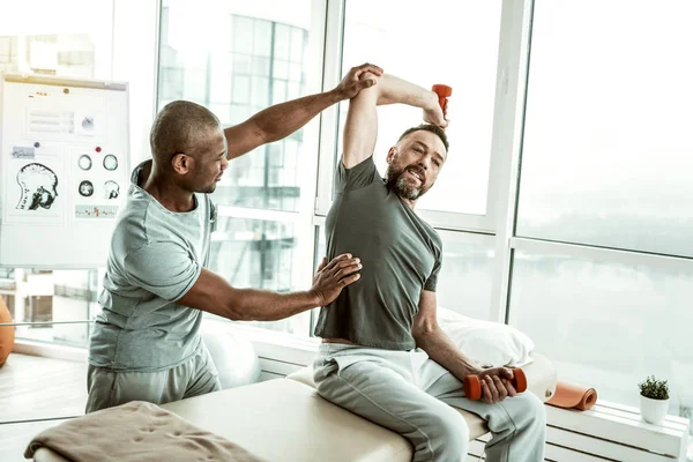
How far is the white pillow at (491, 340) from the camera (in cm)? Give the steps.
Opposite edges: (438, 322), (534, 348)
Real size ≈ 35.1 cm
Apparent size = √((534 − 438)² + (348 − 322)²) = 99 px
Focal length ≈ 680 px
Depth = focal length × real size ÷ apparent size = 680 × 35.1 ÷ 99 = 241.1 cm
